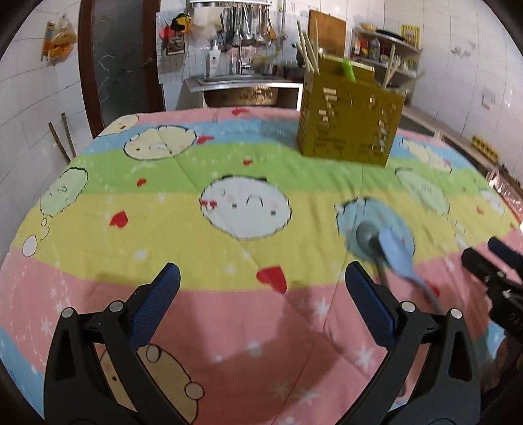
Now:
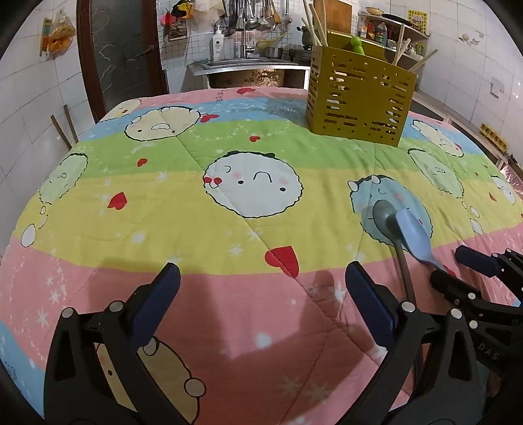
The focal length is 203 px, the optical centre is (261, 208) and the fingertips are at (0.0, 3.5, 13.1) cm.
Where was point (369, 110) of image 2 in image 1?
[357, 133]
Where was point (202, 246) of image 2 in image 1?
[200, 264]
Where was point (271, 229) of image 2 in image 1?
[262, 250]
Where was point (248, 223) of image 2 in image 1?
[242, 244]
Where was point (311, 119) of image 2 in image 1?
[302, 142]
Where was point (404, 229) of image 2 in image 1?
[386, 248]
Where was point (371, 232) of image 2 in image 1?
[354, 252]
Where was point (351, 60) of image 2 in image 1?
[341, 86]
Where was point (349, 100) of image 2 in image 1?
[339, 125]
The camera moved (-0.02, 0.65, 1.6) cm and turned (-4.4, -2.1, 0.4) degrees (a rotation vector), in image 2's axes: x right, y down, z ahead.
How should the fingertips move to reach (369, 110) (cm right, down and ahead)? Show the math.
Same point in image 1: (357, 133)
Lens distortion: too large to triangulate
Estimated depth ≈ 23.3 cm
Right of the camera ≈ 15.3 cm
Down from the camera ≈ -13.8 cm
Offset = (right, down, depth) - fingertips = (15.3, -13.8, 23.3) - (0.0, 3.5, 13.1) = (15.3, -17.3, 10.2) cm
Would the fingertips close on that exact spot? no
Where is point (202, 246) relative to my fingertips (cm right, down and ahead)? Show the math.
Same point in image 1: (200, 264)
Lens distortion: small
Without the rotation = (200, 264) rotated by (4.4, 2.1, -0.4) degrees = (209, 247)
Shift in x = 209 - 202 = 7 px, too small to triangulate
Estimated depth ≈ 14.1 cm
Right of the camera ≈ -4.3 cm
Down from the camera ≈ 2.8 cm
Offset = (right, down, depth) - fingertips = (-4.3, 2.8, 14.1) - (0.0, 3.5, 13.1) = (-4.3, -0.7, 1.0) cm
Would the fingertips close on that exact spot? maybe
